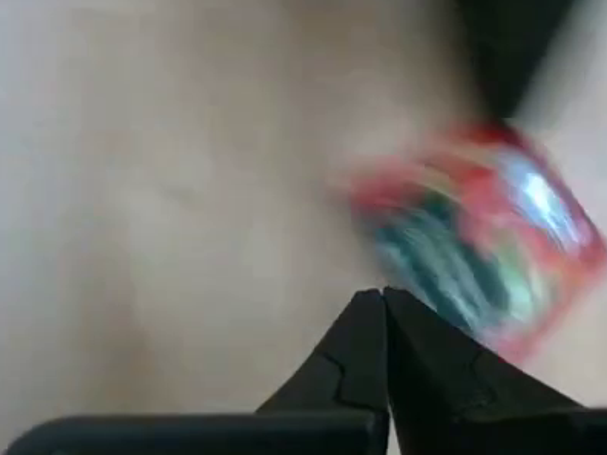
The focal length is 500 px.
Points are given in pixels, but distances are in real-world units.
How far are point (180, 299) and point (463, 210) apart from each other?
0.082m

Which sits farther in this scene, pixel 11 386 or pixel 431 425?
pixel 11 386

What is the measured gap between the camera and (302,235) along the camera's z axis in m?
0.122

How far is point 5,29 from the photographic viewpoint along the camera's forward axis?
102 millimetres

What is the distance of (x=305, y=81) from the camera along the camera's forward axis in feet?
0.421

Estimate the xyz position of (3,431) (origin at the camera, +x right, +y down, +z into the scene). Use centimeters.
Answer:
(-5.4, 3.7, 9.3)

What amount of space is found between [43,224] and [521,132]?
0.140 meters

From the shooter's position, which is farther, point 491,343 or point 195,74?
point 491,343

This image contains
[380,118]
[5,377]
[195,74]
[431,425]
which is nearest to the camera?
[431,425]

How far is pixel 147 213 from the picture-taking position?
0.108 meters

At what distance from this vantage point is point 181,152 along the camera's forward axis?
0.113 m

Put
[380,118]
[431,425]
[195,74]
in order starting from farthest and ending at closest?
[380,118], [195,74], [431,425]

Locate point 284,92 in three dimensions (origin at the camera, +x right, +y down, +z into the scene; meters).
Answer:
(-0.005, -0.034, 0.125)

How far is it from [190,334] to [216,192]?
32mm

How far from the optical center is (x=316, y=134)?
12.8cm

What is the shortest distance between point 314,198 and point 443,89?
58mm

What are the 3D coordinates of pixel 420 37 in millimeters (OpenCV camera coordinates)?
(36, -58, 147)

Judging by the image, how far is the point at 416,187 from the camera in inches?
5.36

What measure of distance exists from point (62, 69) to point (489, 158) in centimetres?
11.7

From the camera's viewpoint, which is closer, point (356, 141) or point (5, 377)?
point (5, 377)

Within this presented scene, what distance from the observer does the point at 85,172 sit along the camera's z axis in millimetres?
104

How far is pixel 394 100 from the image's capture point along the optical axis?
0.140m
